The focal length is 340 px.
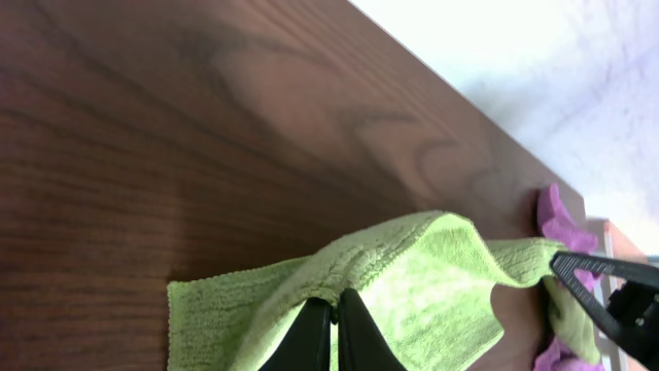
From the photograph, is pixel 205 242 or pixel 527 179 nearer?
pixel 205 242

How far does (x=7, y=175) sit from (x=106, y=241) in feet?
0.127

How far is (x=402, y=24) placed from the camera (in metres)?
0.306

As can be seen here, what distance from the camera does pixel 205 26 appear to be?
0.178 m

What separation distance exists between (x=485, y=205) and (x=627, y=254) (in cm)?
115.8

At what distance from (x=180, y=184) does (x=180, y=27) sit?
3.17 inches

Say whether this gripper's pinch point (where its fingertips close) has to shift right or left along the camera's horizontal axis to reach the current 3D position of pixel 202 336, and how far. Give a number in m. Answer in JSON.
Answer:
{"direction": "left", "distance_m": 0.057}

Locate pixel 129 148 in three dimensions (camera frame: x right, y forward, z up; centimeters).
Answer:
(-8.8, 14.4, 1.6)

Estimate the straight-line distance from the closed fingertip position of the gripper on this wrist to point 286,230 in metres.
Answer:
0.106

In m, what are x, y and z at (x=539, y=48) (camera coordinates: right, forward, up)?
(0.210, 0.336, 0.139)

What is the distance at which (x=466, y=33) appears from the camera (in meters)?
0.319

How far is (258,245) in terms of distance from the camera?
0.601 ft

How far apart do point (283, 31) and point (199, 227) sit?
0.446 feet

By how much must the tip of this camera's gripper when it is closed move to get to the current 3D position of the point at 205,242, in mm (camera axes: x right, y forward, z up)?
(-60, 67, 6)

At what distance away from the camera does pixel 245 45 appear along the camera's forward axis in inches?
7.64

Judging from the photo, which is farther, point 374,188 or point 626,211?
point 626,211

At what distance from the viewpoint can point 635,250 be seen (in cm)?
126.8

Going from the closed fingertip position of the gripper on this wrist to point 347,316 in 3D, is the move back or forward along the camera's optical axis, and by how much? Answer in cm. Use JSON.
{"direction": "back", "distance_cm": 2.1}

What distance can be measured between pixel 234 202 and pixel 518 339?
0.434 meters

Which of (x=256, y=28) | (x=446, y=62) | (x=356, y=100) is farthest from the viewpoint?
(x=446, y=62)

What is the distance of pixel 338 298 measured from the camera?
0.289 feet

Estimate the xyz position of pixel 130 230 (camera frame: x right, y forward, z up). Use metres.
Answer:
(-0.085, 0.140, -0.019)

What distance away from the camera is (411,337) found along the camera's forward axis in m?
0.242

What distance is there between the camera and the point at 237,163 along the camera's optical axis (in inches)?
7.09

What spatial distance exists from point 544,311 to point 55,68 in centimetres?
64.2

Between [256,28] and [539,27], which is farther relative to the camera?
[539,27]

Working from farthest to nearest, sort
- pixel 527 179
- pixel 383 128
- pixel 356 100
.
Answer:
1. pixel 527 179
2. pixel 383 128
3. pixel 356 100
